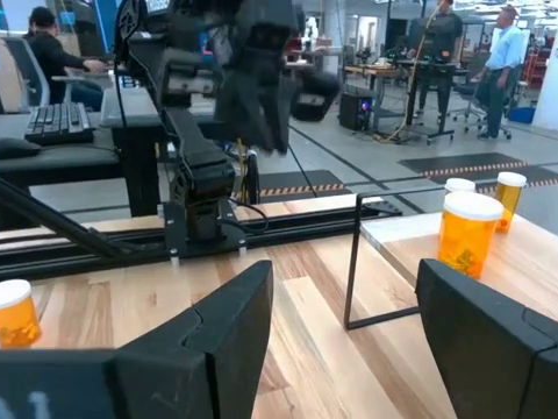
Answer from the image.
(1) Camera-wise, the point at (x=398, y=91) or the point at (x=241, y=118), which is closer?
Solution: point at (x=241, y=118)
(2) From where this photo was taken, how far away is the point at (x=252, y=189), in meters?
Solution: 1.45
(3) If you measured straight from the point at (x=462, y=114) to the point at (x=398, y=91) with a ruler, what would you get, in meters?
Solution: 0.97
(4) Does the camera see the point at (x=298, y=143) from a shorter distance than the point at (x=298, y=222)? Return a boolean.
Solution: false
